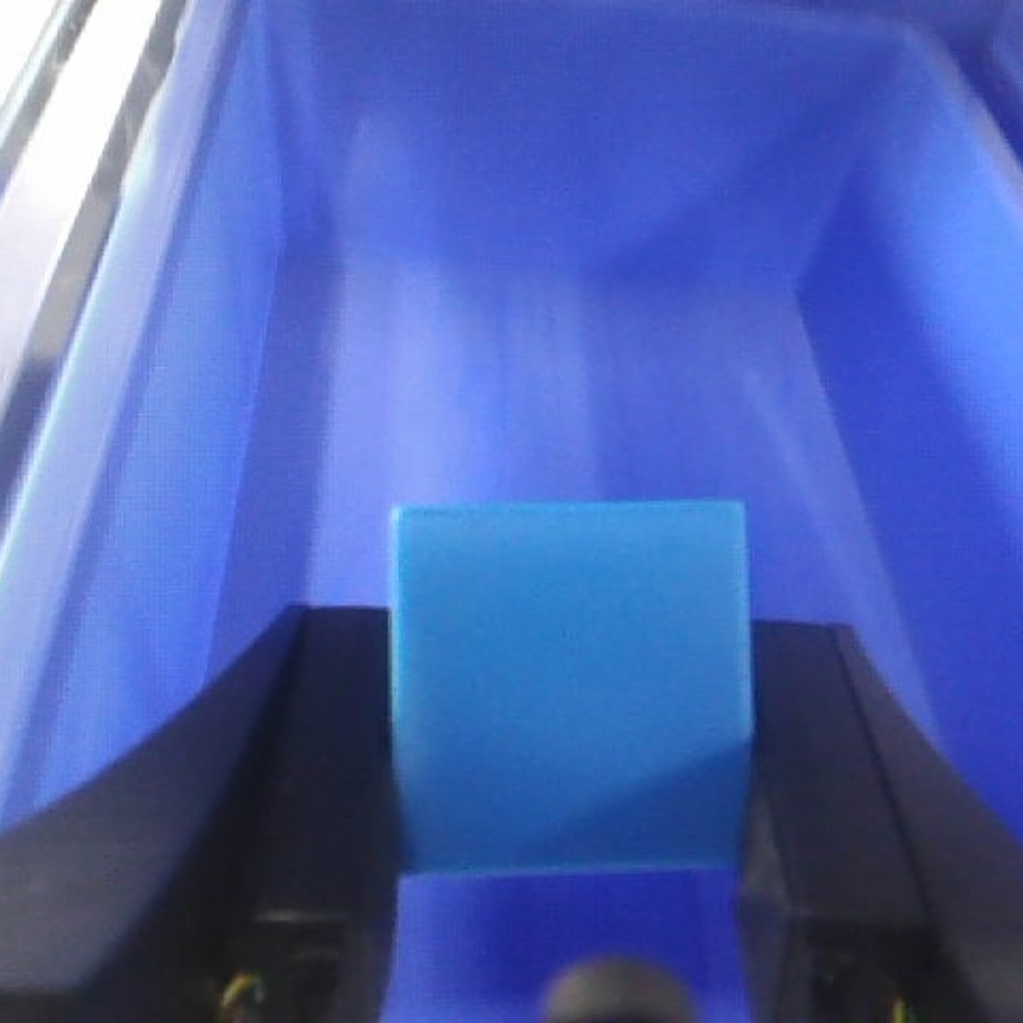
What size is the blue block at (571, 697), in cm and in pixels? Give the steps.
True size ≈ 3.5 cm
Opposite edges: (567, 503), (576, 868)
Size in the image = √((576 - 567)² + (868 - 503)²) = 365 px
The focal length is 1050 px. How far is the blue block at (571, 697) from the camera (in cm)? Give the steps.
Depth = focal length · true size / size in the image = 1050 · 3.5 / 365 = 10.1 cm
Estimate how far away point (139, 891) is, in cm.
6.4
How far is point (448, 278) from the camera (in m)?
0.598
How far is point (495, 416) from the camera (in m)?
0.535
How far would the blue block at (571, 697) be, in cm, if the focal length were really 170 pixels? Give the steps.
Depth = focal length · true size / size in the image = 170 · 3.5 / 365 = 1.6 cm
